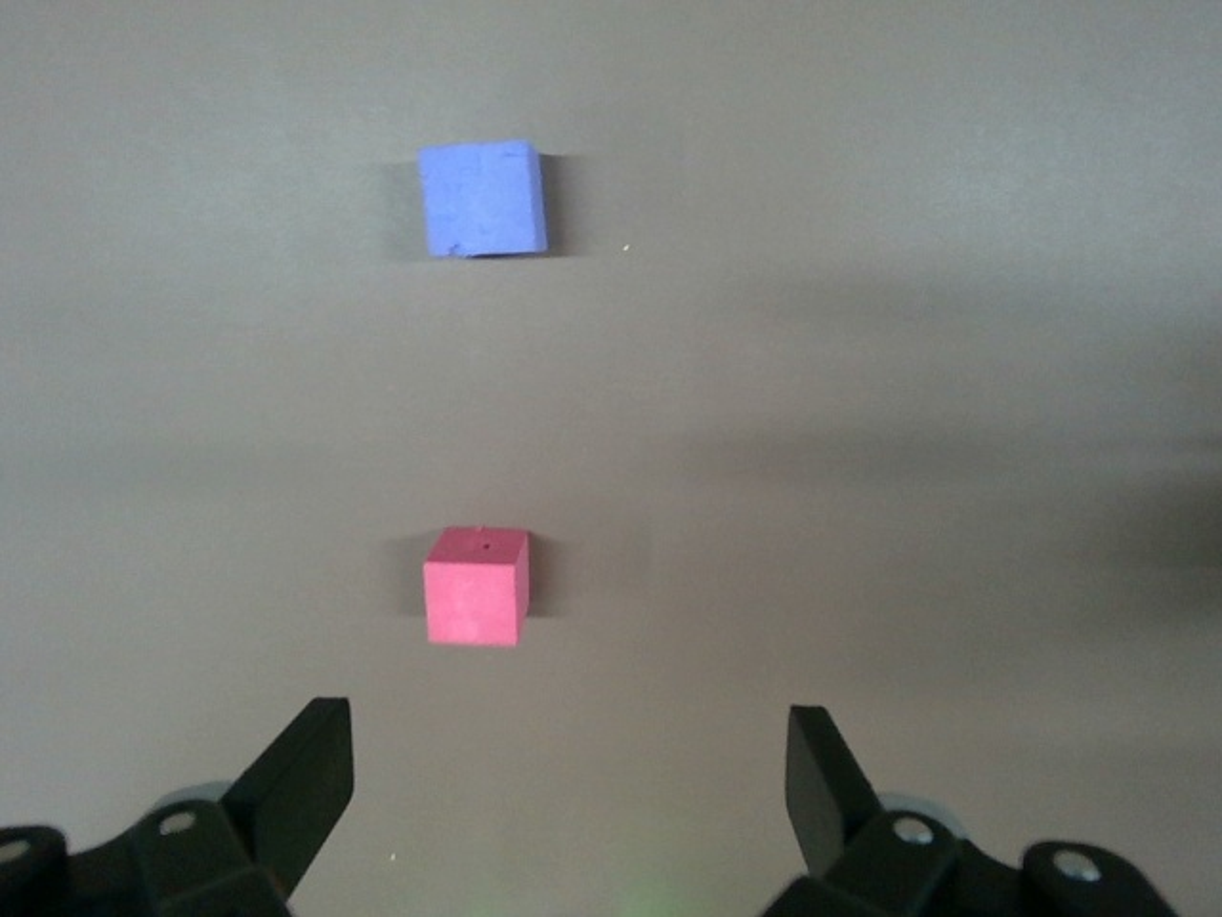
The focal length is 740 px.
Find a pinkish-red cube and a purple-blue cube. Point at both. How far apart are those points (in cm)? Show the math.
Pinkish-red cube: at (474, 585), depth ~ 48.3 cm
Purple-blue cube: at (482, 195), depth ~ 41.1 cm
Gap across the image ~ 22.9 cm
Depth gap = 48.3 - 41.1 = 7.2 cm
Straight-line distance = sqrt(gap across the image**2 + depth gap**2) = sqrt(22.9**2 + 7.2**2) = 24.0 cm
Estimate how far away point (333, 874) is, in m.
0.631
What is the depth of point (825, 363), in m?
0.491
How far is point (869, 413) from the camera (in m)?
0.501
